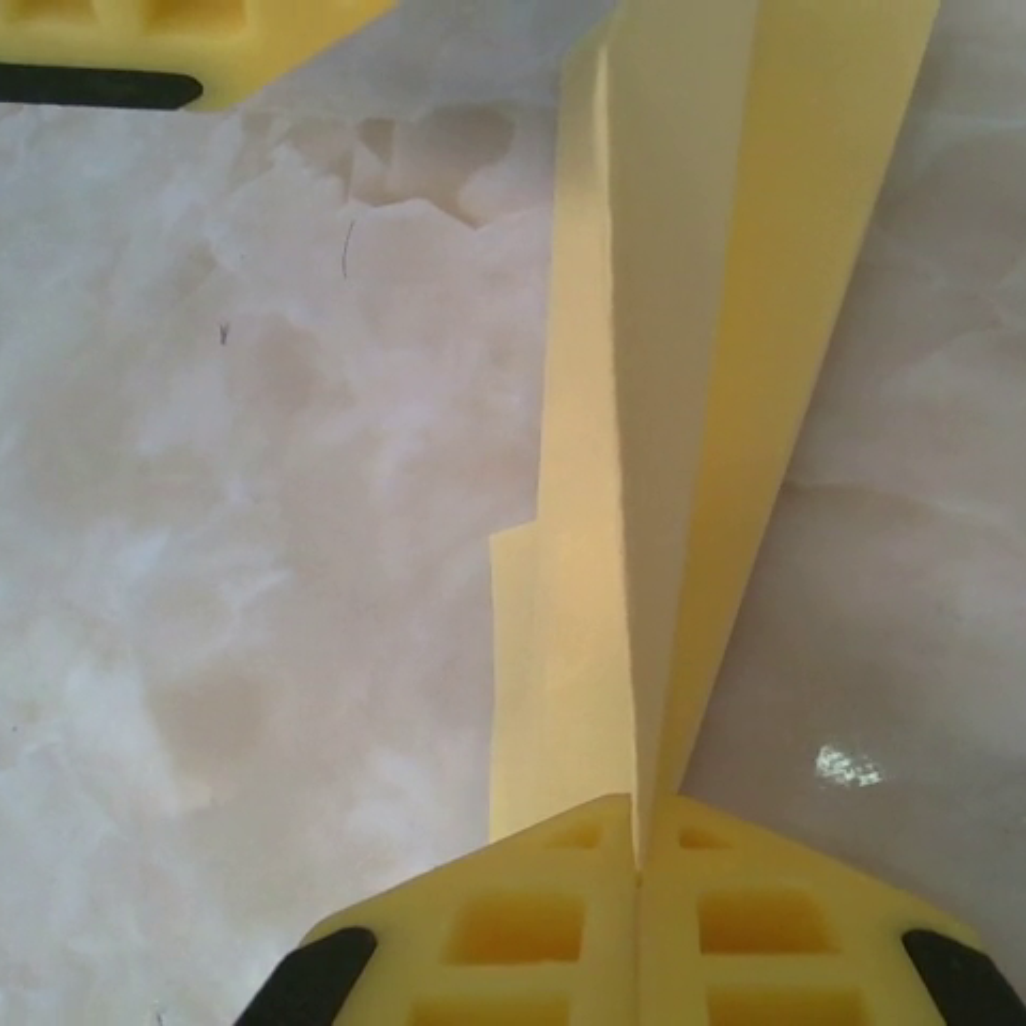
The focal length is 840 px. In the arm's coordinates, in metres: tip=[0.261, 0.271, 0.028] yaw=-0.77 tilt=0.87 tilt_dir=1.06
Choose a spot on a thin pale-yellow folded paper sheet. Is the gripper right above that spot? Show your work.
Thin pale-yellow folded paper sheet: at (693, 321)
Spot straight below the gripper: (687, 842)
Gap right in the image ≈ 0.006 m
Gap up in the image ≈ 0.073 m
Image right, in the arm's axes = (cos(yaw), sin(yaw)) = (cos(-0.77), sin(-0.77)) = (0.718, -0.696)
Image up, in the arm's axes = (-sin(yaw), cos(yaw)) = (0.696, 0.718)
Move = gap right * image right + gap up * image up = 0.006 * (0.718, -0.696) + 0.073 * (0.696, 0.718) = (0.055, 0.048) m
Goal = tip + move = (0.261, 0.271) + (0.055, 0.048) = (0.316, 0.319) m
Distance to move = sqrt(0.055^2 + 0.048^2) = 0.073 m
Lined up (within 0.02 m)? 0.073 >= 0.02, so no
